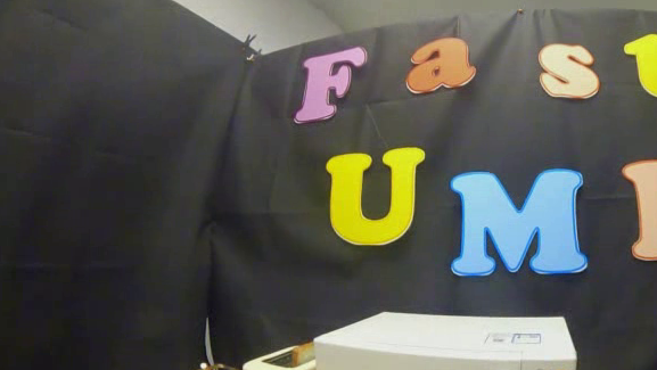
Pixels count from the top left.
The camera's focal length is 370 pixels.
Give me the depth of the spot at pixel (288, 245). Answer in a sentence. Answer: I'd say 1.17 m.
is the spot at pixel (232, 158) closer than 0.9 m to the camera Answer: no
Find which of the spot at pixel (347, 57) and the spot at pixel (591, 158) lies farther from the camera. Answer in a sentence. Answer: The spot at pixel (347, 57) sits farther back.
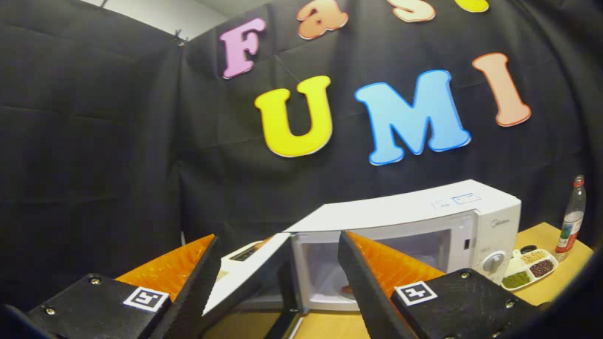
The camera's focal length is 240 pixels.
Give me the depth of the spot at pixel (128, 182). Answer in a sentence. Answer: I'd say 0.83 m.
is the white microwave at (428, 213) closer than 0.7 m to the camera Answer: yes
Find which of the spot at pixel (163, 173) and the spot at pixel (419, 21) lies farther from the camera. Answer in a sentence. Answer: The spot at pixel (163, 173) sits farther back.
